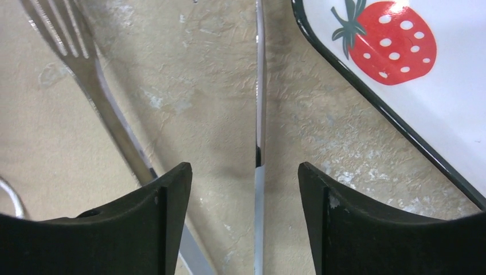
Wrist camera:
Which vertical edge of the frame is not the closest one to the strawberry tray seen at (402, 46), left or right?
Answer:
left
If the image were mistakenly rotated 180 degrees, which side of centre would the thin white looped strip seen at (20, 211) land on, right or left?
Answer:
right
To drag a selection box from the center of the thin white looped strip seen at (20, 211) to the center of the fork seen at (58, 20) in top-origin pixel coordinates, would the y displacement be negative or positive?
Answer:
negative
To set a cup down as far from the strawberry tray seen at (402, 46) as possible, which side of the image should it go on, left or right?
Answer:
left
